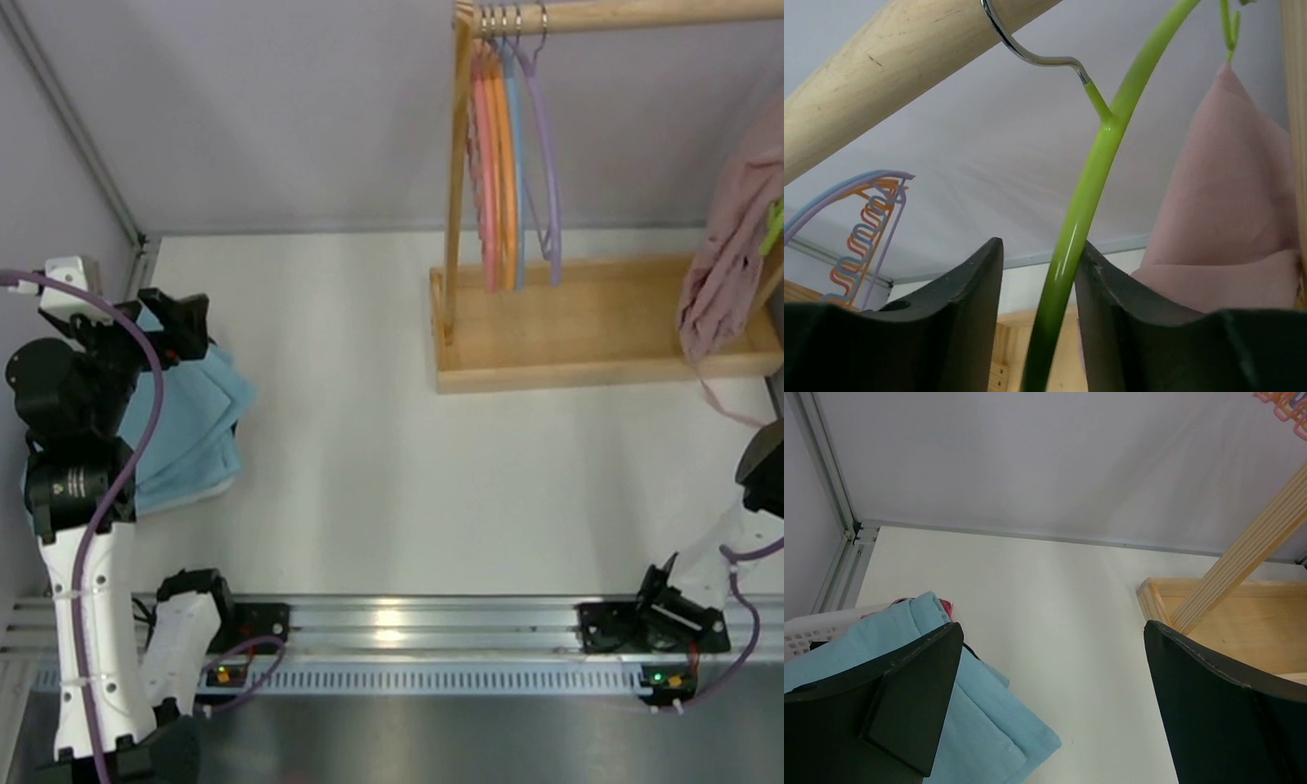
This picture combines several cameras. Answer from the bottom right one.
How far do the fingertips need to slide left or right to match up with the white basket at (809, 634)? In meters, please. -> left by 0.310
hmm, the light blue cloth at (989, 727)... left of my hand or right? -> left
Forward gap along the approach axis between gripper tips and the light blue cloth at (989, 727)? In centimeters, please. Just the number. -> 1.0
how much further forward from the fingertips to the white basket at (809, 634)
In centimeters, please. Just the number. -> 13.2
